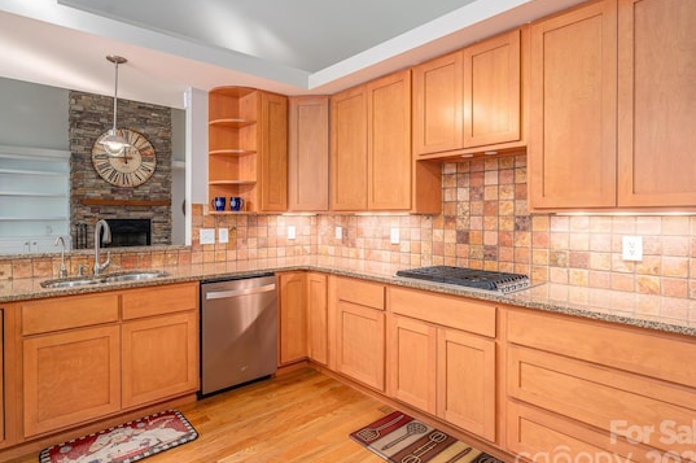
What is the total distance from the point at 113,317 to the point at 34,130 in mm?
5677

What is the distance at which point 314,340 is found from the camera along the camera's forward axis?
319cm

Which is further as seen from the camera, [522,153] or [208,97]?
[208,97]

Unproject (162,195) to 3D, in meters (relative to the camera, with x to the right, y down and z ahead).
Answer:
(-3.36, -0.66, 6.80)

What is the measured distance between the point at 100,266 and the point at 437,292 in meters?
2.28

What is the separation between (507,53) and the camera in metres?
2.21

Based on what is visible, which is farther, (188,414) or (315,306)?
(315,306)

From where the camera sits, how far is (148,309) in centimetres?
241

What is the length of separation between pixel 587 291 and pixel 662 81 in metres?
1.05

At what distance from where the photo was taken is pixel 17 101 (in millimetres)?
5913

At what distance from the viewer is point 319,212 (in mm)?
3425

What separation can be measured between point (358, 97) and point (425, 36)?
2.82ft

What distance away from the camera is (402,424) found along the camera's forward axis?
2478mm

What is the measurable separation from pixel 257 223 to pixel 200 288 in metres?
1.05

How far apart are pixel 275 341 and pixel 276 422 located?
0.68m

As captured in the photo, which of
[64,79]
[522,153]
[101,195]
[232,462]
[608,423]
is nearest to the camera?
[608,423]

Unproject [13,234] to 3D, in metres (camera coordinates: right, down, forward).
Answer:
(-5.37, 0.04, 5.94)

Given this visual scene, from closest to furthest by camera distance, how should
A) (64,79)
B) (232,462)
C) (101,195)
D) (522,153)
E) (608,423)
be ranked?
(608,423)
(232,462)
(522,153)
(64,79)
(101,195)

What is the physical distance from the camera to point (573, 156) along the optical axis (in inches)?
78.9

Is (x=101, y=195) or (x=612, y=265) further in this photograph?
(x=101, y=195)

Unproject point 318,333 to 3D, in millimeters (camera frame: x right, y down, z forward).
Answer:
(-249, 829, 3154)

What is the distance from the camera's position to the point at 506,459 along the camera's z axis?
83.4 inches

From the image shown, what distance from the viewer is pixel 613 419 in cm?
167
